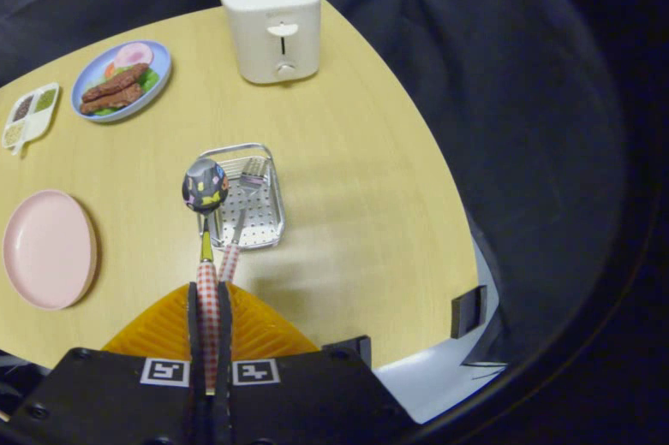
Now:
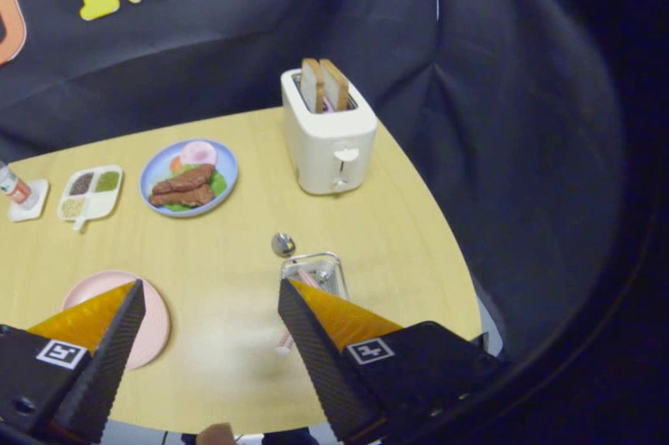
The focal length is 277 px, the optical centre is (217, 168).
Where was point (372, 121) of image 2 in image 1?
out of view
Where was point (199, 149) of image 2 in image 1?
[133, 51]
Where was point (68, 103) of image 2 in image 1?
[12, 38]
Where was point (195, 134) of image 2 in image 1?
[132, 39]
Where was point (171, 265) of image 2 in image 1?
[101, 175]
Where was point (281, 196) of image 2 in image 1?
[219, 89]
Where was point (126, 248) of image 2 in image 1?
[60, 164]
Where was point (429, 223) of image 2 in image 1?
[403, 122]
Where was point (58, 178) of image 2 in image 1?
[4, 109]
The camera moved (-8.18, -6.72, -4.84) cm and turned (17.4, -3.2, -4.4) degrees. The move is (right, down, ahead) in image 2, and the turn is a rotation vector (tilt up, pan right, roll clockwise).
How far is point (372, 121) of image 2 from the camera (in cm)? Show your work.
In image 1: out of view, so can't triangulate
Depth by eye ≈ 36.1 cm
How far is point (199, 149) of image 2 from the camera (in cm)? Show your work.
In image 1: (133, 51)
Lens distortion: too large to triangulate
Depth by eye ≈ 59.6 cm
